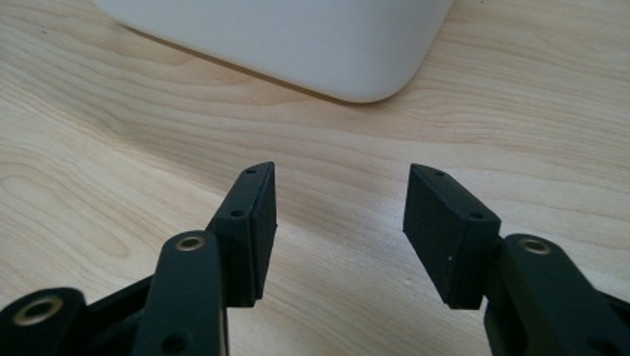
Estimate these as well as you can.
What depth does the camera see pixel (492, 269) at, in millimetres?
73 millimetres.

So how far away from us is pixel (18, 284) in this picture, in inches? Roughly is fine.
6 inches.

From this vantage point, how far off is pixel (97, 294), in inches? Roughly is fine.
6 inches.

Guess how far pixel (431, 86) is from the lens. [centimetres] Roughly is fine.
20 centimetres.

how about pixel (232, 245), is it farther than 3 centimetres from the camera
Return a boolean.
True

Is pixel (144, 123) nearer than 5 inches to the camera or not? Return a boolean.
False

